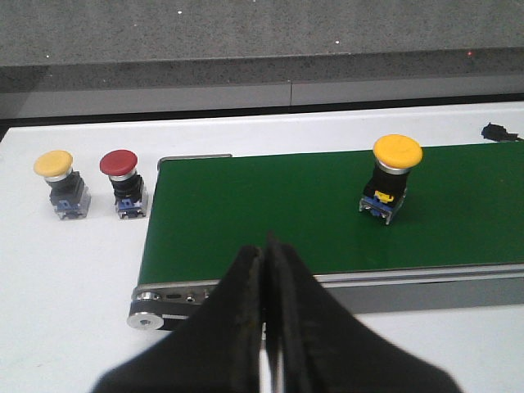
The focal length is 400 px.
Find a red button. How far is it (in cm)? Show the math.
Position in the image: (117, 163)
Endpoints: (100, 162), (137, 162)
Span in pixels = 137 - 100 = 37 px
True span ~ 3.8 cm
Depth = focal length * true span / span in pixels = 400 * 3.8 / 37 = 41.1 cm
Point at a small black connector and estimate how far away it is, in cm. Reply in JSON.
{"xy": [495, 133], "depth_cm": 54.8}
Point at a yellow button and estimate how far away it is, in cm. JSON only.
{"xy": [399, 151], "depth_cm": 32.4}
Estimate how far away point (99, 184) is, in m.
0.505
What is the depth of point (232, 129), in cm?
57.8
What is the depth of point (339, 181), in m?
0.404
